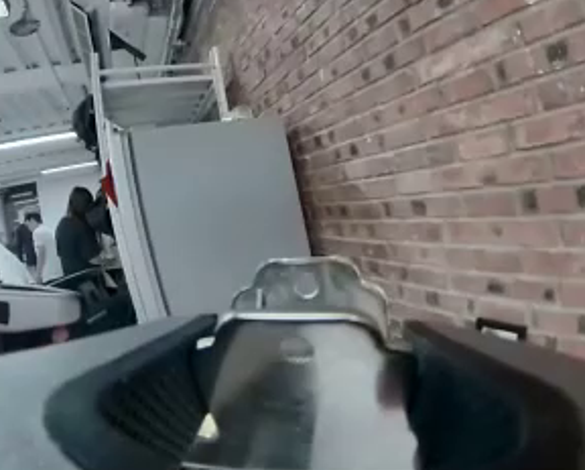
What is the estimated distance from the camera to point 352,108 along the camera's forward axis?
768 millimetres

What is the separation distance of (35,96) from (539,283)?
408.2 centimetres

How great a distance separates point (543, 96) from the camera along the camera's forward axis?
0.373 metres

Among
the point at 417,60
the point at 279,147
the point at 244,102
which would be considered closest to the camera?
the point at 417,60

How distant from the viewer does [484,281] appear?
1.929ft

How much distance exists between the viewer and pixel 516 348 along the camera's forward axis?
0.067 metres

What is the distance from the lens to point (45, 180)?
152.26 inches

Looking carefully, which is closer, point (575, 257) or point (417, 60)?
point (575, 257)

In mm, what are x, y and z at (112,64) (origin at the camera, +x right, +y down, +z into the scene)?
(-1127, -989, 1558)

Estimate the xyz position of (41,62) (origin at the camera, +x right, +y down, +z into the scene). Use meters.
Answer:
(-2.226, -1.369, 2.003)

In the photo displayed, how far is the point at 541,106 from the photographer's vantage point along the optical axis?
38.2 centimetres

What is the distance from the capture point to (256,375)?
90mm

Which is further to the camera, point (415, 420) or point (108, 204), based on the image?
point (108, 204)

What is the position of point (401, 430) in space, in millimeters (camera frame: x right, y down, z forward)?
(32, 62, 87)

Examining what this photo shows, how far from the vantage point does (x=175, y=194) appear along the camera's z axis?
824 mm

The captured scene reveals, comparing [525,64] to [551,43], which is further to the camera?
[525,64]

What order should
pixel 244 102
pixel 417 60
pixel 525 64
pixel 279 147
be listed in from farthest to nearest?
pixel 244 102, pixel 279 147, pixel 417 60, pixel 525 64

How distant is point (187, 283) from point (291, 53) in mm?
803

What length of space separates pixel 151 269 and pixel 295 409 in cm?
81.4

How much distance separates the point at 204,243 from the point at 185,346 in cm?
81.4

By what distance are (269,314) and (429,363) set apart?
4.9 cm

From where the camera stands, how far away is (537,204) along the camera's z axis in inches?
17.56

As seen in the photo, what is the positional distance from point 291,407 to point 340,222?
90.0cm
